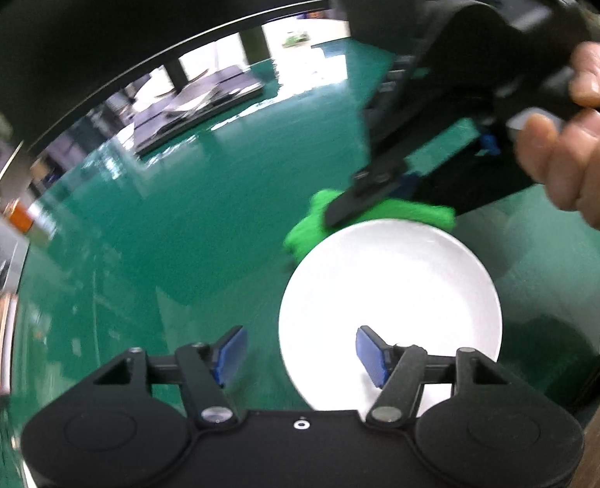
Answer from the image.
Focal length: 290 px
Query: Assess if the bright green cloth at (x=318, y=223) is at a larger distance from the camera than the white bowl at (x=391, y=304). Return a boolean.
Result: true
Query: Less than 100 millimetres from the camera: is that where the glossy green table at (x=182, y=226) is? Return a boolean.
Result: false
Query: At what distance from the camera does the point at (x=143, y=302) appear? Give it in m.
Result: 0.229 metres
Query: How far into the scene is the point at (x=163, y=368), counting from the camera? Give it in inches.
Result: 3.4 inches
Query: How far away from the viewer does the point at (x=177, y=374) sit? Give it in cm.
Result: 8.7 centimetres
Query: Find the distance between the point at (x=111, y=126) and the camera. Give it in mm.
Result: 1923 millimetres
